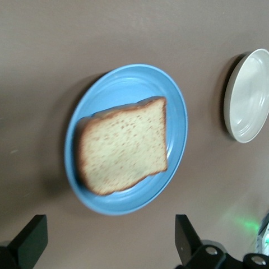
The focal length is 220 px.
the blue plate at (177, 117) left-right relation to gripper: Right
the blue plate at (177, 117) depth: 33.1 cm
